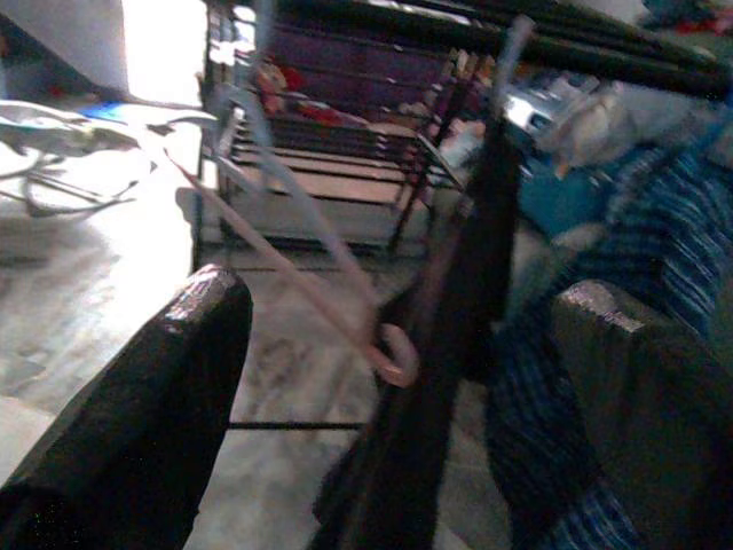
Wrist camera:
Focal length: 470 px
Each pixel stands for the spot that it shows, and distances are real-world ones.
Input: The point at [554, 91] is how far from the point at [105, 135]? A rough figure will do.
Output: Around 136 cm, point to point.
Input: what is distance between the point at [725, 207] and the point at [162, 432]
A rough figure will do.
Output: Straight line: 41 cm.
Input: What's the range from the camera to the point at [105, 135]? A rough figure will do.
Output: That's 151 cm.
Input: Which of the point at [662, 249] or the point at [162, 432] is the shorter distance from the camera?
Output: The point at [162, 432] is nearer the lens.
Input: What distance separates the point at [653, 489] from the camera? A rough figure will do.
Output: I'd say 7 cm.
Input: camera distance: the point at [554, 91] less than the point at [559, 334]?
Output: no
